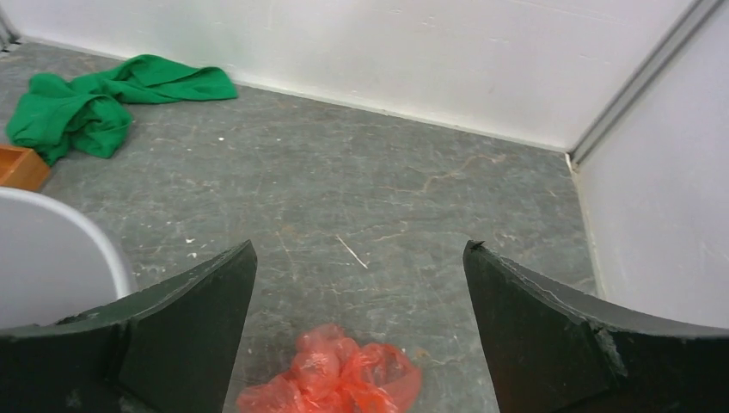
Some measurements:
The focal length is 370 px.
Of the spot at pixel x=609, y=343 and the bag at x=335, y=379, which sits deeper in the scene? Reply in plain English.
Between the spot at pixel x=609, y=343 and the bag at x=335, y=379, the one lying at greater depth is the bag at x=335, y=379.

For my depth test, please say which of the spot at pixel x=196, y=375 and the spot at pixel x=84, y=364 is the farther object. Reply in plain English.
For the spot at pixel x=196, y=375 versus the spot at pixel x=84, y=364, the deeper object is the spot at pixel x=196, y=375.

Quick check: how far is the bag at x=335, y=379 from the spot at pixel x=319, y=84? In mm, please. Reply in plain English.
The segment joining the bag at x=335, y=379 and the spot at pixel x=319, y=84 has a length of 557 mm.

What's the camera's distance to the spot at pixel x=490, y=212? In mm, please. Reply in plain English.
The distance between the lens and the spot at pixel x=490, y=212 is 616 mm.

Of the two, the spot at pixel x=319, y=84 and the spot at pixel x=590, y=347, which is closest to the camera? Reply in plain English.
Checking the spot at pixel x=319, y=84 against the spot at pixel x=590, y=347, the one with less depth is the spot at pixel x=590, y=347.

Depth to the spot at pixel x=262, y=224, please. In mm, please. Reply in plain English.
The estimated depth of the spot at pixel x=262, y=224 from the camera is 554 mm.

